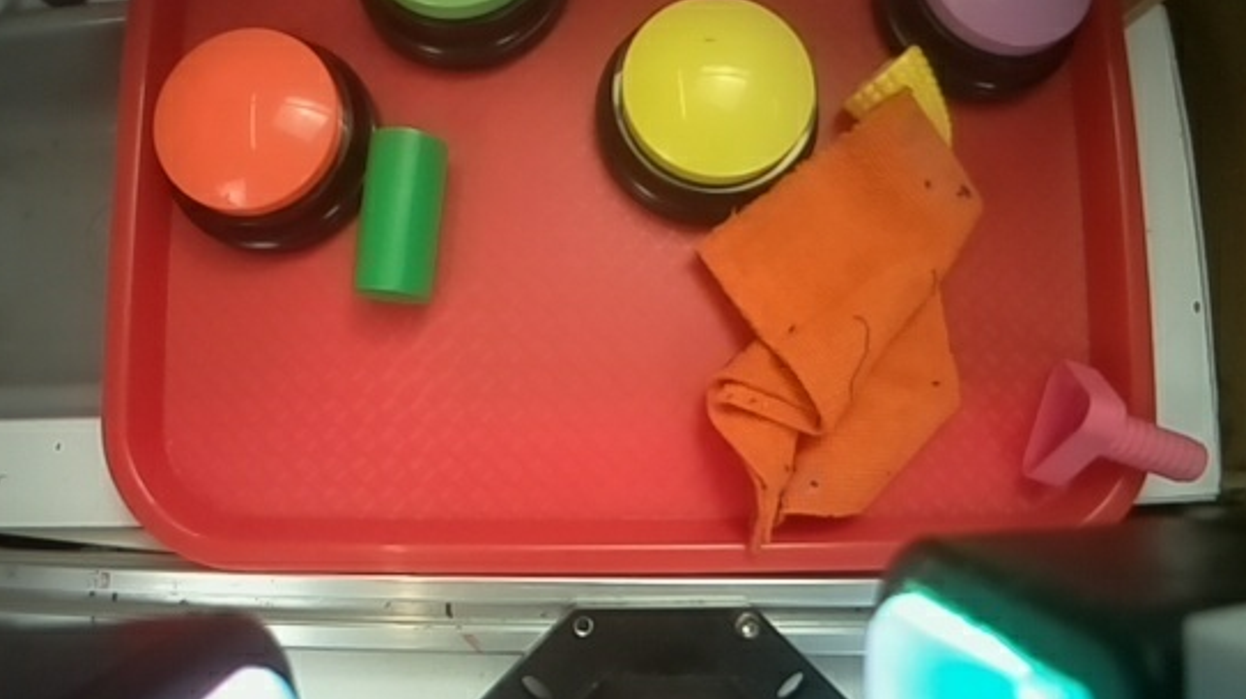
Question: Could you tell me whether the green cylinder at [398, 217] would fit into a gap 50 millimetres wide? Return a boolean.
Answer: True

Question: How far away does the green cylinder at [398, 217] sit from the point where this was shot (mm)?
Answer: 271 millimetres.

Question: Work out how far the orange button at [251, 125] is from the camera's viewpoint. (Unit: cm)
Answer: 26.7 centimetres.

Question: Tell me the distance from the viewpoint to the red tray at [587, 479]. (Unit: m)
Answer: 0.291 metres.

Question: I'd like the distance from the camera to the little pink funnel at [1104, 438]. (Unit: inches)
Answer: 10.8 inches.

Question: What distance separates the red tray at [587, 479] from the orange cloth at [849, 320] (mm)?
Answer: 113 millimetres.

